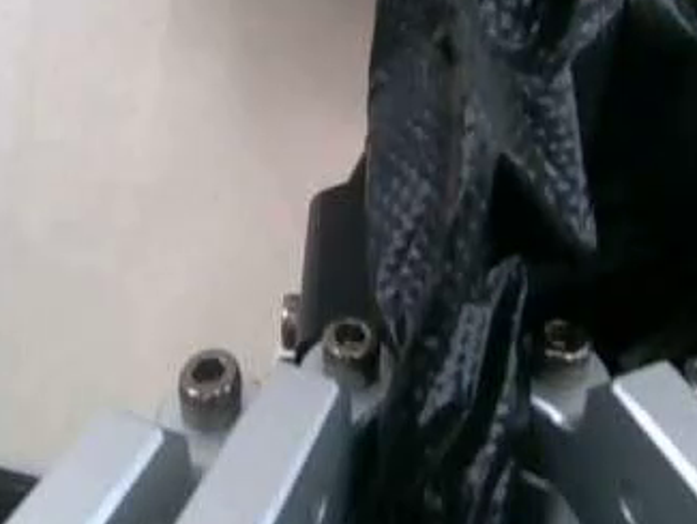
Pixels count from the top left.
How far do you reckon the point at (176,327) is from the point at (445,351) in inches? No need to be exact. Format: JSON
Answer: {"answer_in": 16}
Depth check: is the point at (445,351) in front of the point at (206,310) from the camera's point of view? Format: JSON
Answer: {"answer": true}
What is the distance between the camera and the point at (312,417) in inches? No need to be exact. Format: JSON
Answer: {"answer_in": 3}
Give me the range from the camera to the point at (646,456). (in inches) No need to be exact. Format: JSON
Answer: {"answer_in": 3}
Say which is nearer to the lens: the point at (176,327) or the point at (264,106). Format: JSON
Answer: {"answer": "point at (264,106)"}
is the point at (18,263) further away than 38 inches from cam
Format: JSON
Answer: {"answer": false}
